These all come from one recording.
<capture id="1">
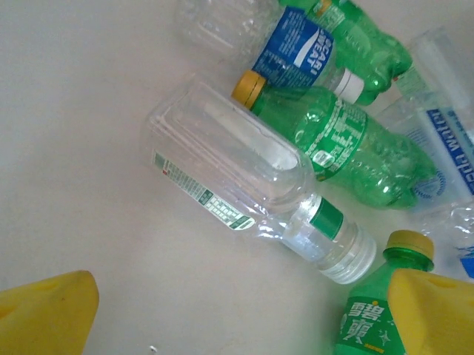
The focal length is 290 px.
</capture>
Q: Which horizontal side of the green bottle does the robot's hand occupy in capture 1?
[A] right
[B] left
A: B
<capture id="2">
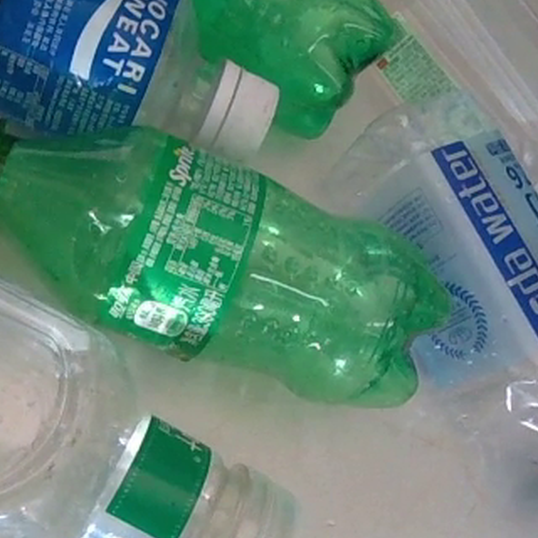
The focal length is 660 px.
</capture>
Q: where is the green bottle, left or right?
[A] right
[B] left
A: B
